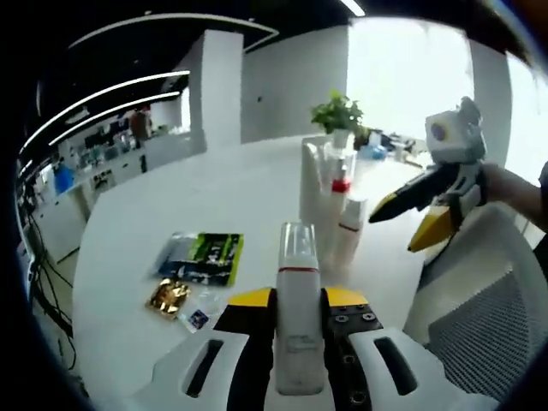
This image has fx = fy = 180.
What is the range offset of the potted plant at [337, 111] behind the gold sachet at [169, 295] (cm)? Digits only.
73.9

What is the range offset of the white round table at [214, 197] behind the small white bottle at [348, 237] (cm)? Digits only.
24.8

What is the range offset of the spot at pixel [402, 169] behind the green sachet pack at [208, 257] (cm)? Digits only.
48.1

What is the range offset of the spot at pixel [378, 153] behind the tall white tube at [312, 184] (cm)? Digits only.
69.8

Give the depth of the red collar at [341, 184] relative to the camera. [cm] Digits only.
21.3

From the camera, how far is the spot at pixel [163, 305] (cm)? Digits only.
18.1

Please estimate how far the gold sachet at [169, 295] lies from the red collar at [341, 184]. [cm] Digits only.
28.3

